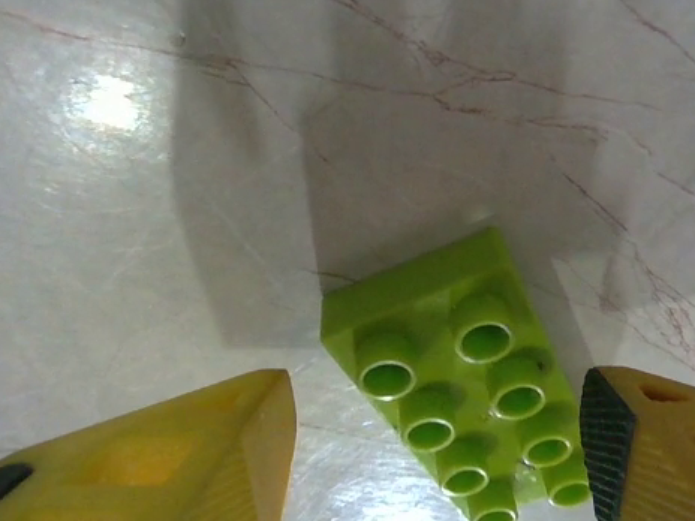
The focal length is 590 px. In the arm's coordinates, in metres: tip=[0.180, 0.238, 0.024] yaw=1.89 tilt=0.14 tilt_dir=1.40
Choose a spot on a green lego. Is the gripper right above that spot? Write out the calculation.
Green lego: pixel (439, 337)
Spot straight below the gripper: (437, 387)
Error right in the image ≈ 0.001 m
Error up in the image ≈ 0.010 m
Image right, in the arm's axes = (cos(yaw), sin(yaw)) = (cos(1.89), sin(1.89)) = (-0.314, 0.949)
Image up, in the arm's axes = (-sin(yaw), cos(yaw)) = (-0.949, -0.314)
Move = error right × image right + error up × image up = 0.001 × (-0.314, 0.949) + 0.010 × (-0.949, -0.314) = (-0.010, -0.002) m
Goal = tip + move = (0.180, 0.238) + (-0.010, -0.002) = (0.170, 0.236) m
Length of the move = √((-0.010)² + (-0.002)²) = 0.010 m
Lined up (within 0.02 m)? 0.010 < 0.02, so yes
